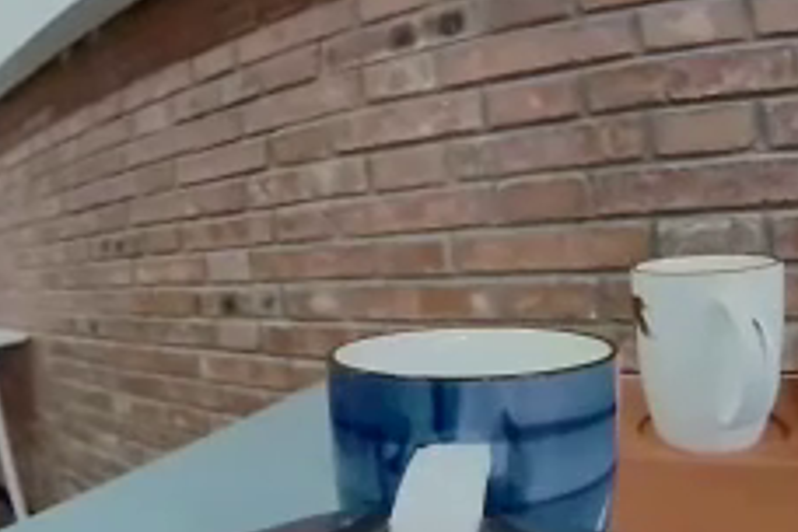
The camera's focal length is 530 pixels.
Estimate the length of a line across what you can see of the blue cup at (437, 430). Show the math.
True size ≈ 6.6 cm
Edges: (334, 430), (614, 430)
Size in the image = 614 - 334 = 280 px
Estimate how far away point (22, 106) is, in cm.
123.0
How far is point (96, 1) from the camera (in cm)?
83.7
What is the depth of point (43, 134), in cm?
117.2
